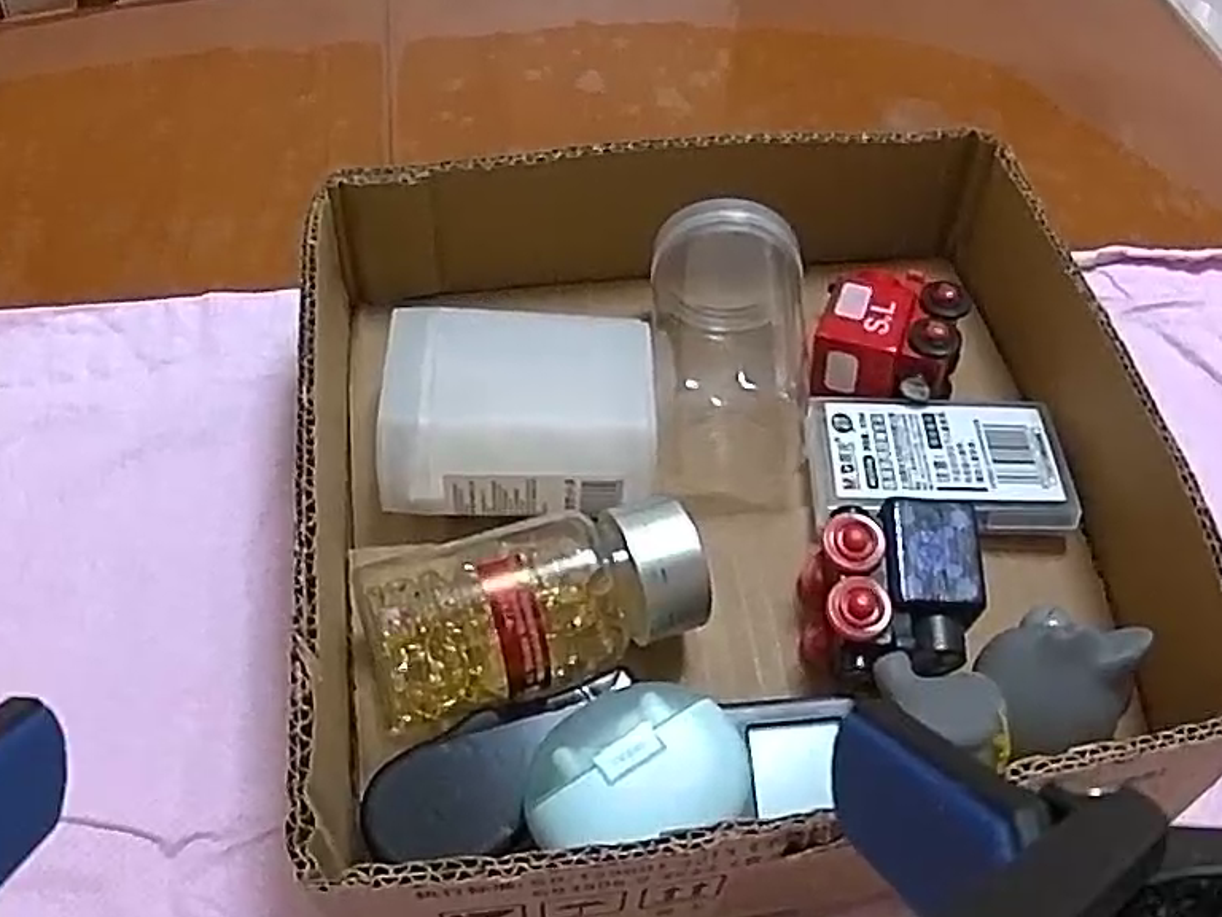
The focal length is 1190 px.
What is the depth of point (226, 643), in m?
0.362
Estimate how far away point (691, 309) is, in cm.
36.5
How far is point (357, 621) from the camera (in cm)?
34.5
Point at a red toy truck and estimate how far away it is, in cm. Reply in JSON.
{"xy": [887, 333], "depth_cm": 37.5}
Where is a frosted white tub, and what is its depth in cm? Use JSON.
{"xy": [519, 406], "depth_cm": 34.8}
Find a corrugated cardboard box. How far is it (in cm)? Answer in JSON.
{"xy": [1163, 459], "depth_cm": 29.9}
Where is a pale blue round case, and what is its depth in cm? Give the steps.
Position in the image: (630, 769)
Endpoints: (525, 785), (745, 741)
Apparent span = √((745 - 525)² + (785 - 741)²) = 224 px
Physical span ≈ 5.7 cm
Distance from the camera = focal length × physical span / apparent span = 1190 × 5.7 / 224 = 30.3 cm
